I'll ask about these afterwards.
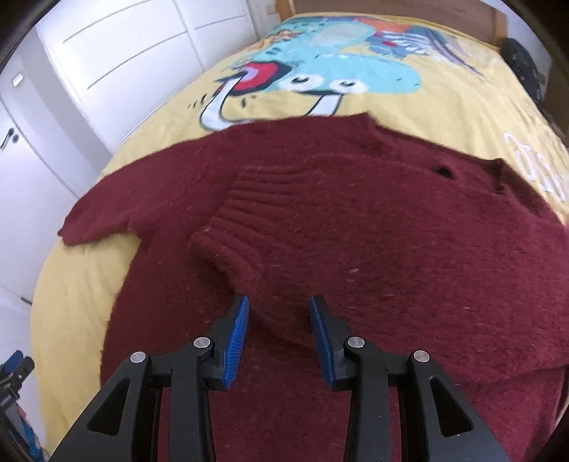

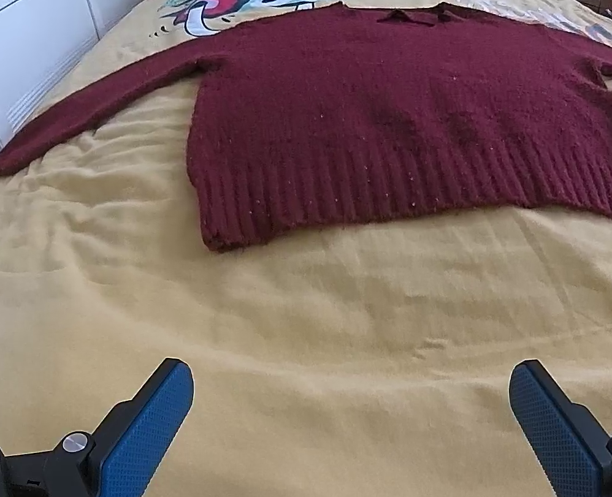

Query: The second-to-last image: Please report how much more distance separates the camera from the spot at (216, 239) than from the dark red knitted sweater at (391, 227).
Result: roughly 0.025 m
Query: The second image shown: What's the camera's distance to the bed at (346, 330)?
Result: roughly 0.220 m
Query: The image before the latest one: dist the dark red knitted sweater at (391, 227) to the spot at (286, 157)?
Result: roughly 0.114 m
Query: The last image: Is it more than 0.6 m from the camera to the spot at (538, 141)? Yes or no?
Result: no
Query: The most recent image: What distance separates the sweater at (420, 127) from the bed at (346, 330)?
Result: roughly 0.188 m
